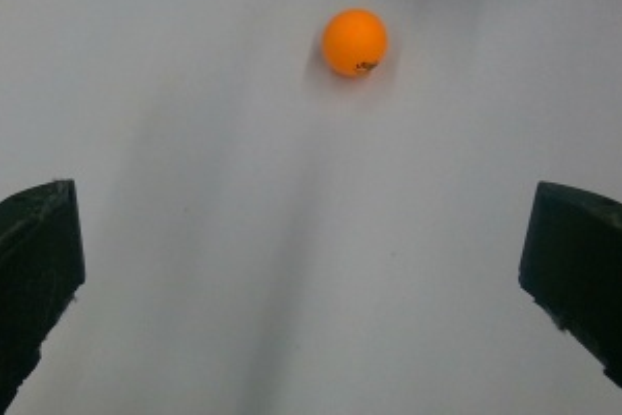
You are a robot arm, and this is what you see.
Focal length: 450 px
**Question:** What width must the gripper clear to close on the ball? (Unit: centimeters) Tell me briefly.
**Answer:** About 4.1 cm, judging by the image.

